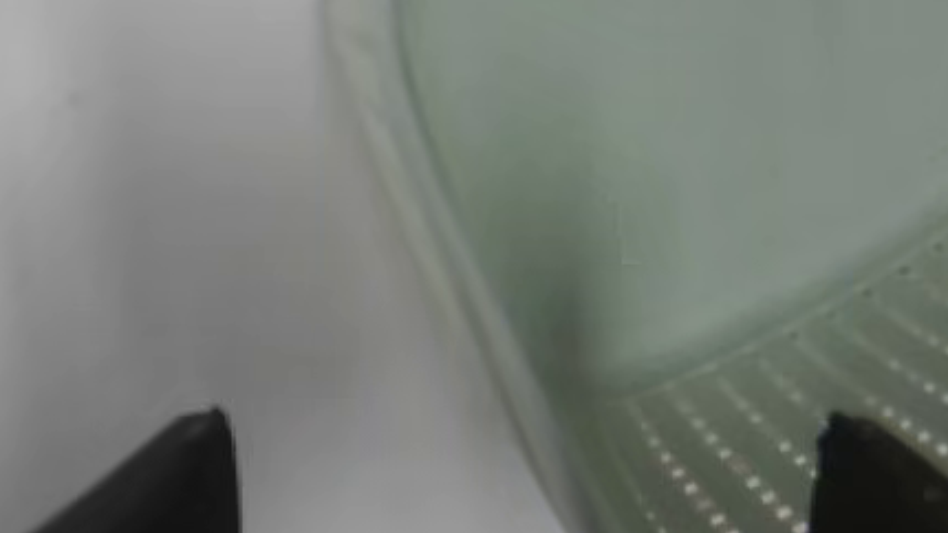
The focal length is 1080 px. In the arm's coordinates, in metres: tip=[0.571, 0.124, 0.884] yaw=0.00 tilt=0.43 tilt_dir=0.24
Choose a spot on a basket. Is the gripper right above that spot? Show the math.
Basket: at (744, 109)
Where the gripper would land: (313, 260)
Gap right in the image ≈ 0.100 m
Gap up in the image ≈ 0.022 m
Image right, in the arm's axes = (cos(yaw), sin(yaw)) = (cos(0.00), sin(0.00)) = (1.000, 0.000)
Image up, in the arm's axes = (-sin(yaw), cos(yaw)) = (0.000, 1.000)
Move = gap right × image right + gap up × image up = 0.100 × (1.000, 0.000) + 0.022 × (0.000, 1.000) = (0.100, 0.022) m
Goal = tip + move = (0.571, 0.124) + (0.100, 0.022) = (0.671, 0.146) m
Distance to move = √(0.100² + 0.022²) = 0.102 m
Lined up (within 0.02 m)? 0.102 ≥ 0.02, so no
